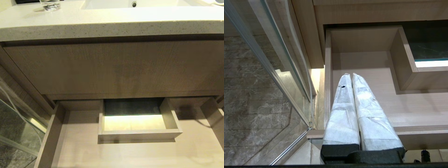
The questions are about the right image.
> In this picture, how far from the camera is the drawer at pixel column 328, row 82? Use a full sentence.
Relative to the camera, the drawer at pixel column 328, row 82 sits at a depth of 45.3 centimetres.
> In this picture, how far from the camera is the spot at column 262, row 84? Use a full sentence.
Relative to the camera, the spot at column 262, row 84 sits at a depth of 88.7 centimetres.
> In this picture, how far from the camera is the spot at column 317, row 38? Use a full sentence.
Relative to the camera, the spot at column 317, row 38 sits at a depth of 56.1 centimetres.
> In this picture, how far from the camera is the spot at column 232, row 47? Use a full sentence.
Relative to the camera, the spot at column 232, row 47 sits at a depth of 108.3 centimetres.
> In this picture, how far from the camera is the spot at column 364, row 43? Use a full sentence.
Relative to the camera, the spot at column 364, row 43 sits at a depth of 63.5 centimetres.
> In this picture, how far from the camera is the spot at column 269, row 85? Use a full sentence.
Relative to the camera, the spot at column 269, row 85 sits at a depth of 88.2 centimetres.
